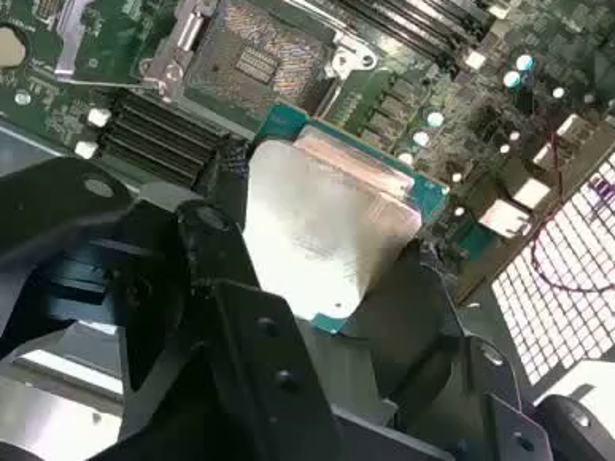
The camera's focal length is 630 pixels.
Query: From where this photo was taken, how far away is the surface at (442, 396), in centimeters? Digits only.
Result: 11.1
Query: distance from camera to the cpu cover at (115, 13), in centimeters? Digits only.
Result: 30.2
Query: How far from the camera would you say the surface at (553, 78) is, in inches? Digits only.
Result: 12.7
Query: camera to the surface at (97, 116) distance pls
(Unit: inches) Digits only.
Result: 12.2
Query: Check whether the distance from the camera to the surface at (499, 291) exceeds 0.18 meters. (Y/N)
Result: Y
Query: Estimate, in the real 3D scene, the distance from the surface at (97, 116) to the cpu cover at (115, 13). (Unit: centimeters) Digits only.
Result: 5.0
